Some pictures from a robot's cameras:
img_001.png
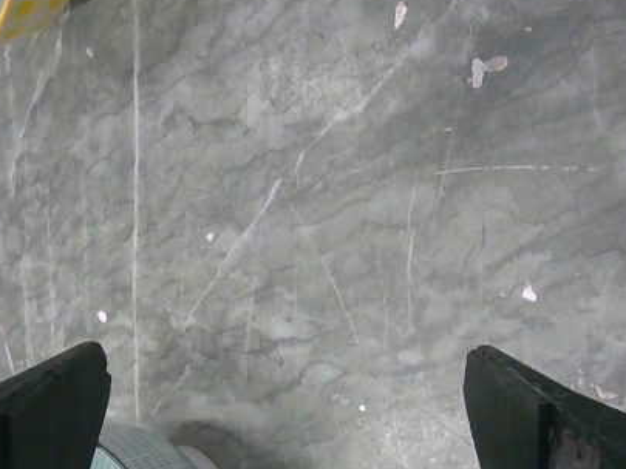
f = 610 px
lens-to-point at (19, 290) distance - 0.364 meters
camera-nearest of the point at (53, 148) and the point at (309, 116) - the point at (309, 116)
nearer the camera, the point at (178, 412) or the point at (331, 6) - the point at (331, 6)
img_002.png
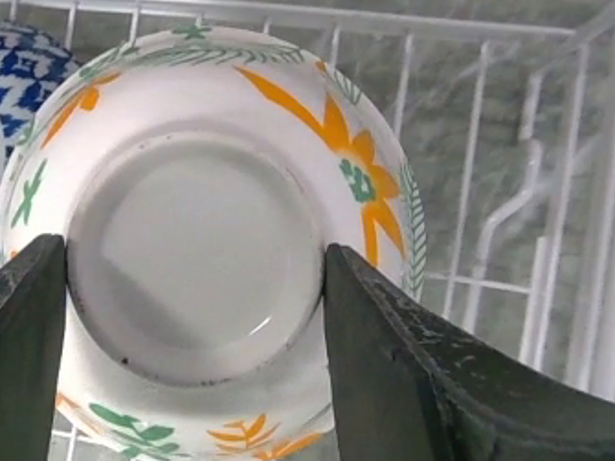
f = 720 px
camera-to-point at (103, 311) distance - 0.147 meters
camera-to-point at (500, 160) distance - 0.304 meters
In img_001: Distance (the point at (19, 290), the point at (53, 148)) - 0.101 meters
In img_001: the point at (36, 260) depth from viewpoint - 0.347 meters
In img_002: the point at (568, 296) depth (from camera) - 0.304 meters
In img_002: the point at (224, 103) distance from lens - 0.152 meters
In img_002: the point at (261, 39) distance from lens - 0.177 meters
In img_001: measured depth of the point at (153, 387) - 0.300 meters
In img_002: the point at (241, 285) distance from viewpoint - 0.149 meters
